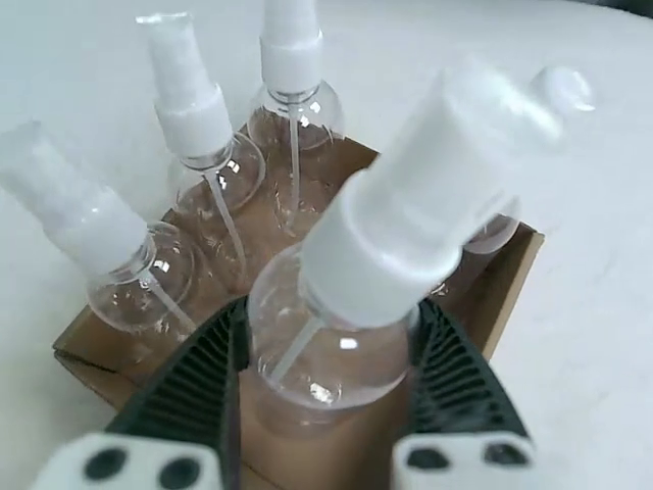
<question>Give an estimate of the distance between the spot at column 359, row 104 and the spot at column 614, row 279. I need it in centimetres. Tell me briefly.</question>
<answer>19.4 cm</answer>
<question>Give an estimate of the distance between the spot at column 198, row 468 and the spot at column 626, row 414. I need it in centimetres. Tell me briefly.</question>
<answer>22.9 cm</answer>
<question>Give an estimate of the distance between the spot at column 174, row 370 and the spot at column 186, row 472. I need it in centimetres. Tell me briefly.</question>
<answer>2.9 cm</answer>
